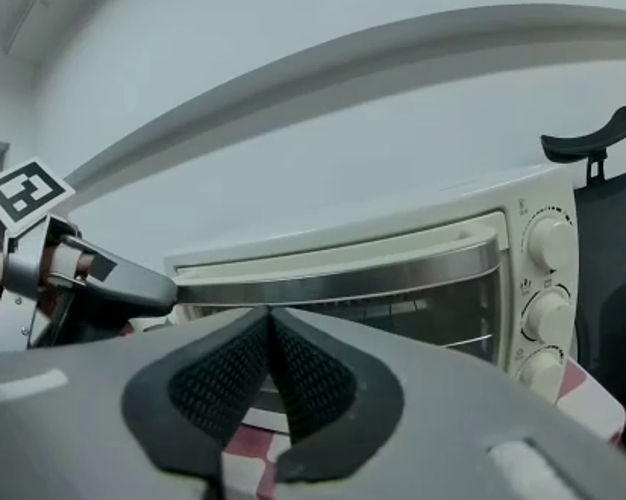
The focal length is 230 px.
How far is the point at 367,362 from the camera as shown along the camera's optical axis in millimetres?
73

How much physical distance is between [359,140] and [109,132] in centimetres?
105.8

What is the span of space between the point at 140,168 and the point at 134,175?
0.056 m

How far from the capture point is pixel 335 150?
2.199 ft

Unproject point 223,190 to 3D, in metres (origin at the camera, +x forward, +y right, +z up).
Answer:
(0.771, -0.326, 0.214)

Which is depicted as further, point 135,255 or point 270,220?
point 135,255

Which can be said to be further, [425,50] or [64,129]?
[64,129]

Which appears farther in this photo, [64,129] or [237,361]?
[64,129]

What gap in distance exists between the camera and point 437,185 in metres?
0.637

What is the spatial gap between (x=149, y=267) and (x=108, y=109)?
2.577 feet

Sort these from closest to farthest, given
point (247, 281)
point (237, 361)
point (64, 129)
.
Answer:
1. point (237, 361)
2. point (247, 281)
3. point (64, 129)

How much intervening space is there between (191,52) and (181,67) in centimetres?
6.8

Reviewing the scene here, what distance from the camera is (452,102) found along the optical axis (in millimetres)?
568

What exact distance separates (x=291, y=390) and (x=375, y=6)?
816 mm

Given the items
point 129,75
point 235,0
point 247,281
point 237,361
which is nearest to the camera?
point 237,361

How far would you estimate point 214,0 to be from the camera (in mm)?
469

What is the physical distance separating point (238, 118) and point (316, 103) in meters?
0.289

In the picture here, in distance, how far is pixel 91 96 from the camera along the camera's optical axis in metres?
0.658

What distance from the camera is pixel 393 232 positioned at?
17.3 centimetres

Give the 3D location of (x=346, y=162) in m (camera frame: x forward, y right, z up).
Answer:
(0.673, 0.109, 0.263)

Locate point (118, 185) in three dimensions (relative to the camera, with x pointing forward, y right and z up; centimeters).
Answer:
(88.4, -99.3, 29.4)

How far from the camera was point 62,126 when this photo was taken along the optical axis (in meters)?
0.754

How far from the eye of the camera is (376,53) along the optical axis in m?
0.553
